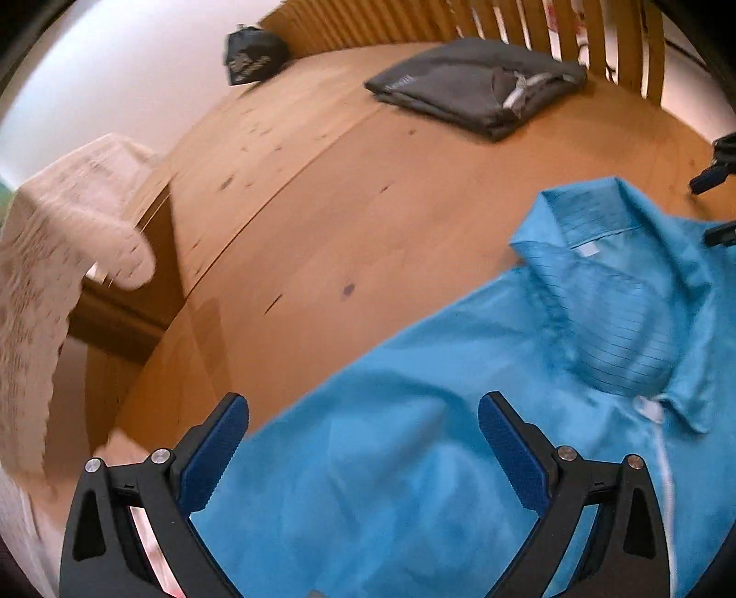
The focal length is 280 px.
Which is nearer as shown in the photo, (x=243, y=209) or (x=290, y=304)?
(x=290, y=304)

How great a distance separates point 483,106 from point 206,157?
2.213 feet

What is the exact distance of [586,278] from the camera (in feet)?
0.437

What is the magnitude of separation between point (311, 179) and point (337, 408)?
0.260 meters

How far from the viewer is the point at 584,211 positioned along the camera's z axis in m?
0.153

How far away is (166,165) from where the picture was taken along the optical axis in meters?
0.872

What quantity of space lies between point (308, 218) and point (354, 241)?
72 mm

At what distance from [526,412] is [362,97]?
0.466 metres

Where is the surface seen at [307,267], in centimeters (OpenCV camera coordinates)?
(-5.0, -3.9, 25.3)

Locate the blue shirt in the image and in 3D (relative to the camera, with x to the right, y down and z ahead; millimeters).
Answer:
(414, 460), at (30, 89, 150)

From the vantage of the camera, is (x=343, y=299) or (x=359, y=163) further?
(x=359, y=163)

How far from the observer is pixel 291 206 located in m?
0.303

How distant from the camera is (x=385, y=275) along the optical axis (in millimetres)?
216

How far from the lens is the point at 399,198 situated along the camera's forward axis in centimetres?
24.0

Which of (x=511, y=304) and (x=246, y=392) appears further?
(x=246, y=392)

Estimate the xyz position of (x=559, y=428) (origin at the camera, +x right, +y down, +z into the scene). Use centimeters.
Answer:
(11.0, 6.6, 12.1)

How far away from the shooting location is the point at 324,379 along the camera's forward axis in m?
0.204

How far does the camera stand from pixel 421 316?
0.191m
